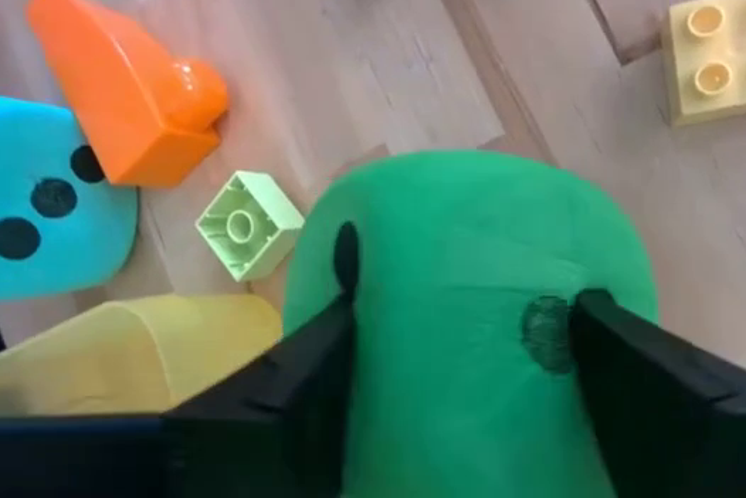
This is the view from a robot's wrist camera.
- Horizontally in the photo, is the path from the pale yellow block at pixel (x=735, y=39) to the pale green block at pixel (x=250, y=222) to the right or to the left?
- Left.
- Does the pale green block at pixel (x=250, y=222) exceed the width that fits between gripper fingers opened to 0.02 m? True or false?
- True.
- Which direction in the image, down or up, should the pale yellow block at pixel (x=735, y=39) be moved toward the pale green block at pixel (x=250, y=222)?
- Down.
